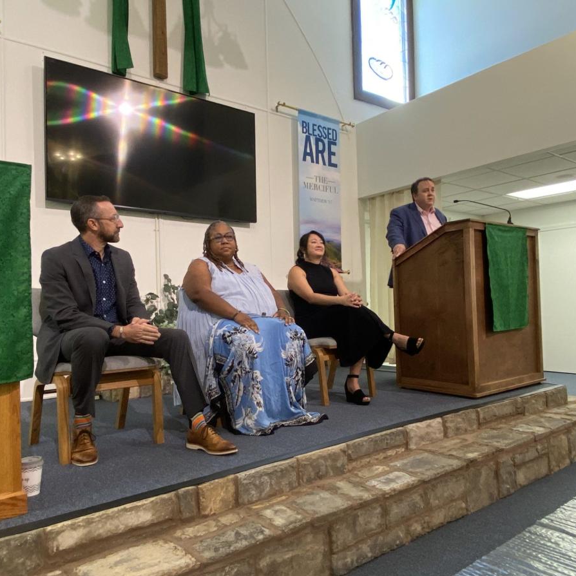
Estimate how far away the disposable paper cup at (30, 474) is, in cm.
150.8
